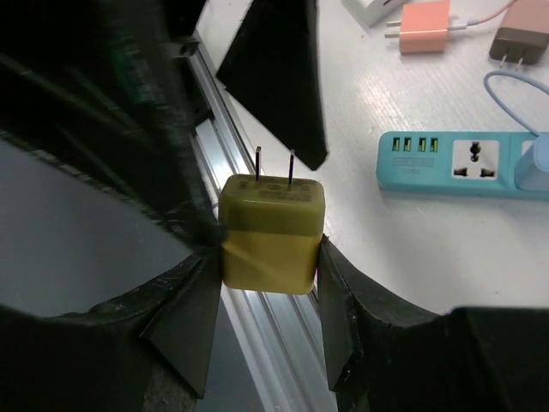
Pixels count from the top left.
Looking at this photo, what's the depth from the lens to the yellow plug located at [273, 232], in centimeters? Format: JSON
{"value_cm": 12.9}
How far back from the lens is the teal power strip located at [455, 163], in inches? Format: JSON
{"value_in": 11.0}
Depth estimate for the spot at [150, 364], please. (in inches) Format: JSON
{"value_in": 2.7}
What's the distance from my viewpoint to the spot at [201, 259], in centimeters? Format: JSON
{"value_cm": 11.4}
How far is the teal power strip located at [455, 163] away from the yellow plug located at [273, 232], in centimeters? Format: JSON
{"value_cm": 21.5}
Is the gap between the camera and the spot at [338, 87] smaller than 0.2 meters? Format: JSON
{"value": false}
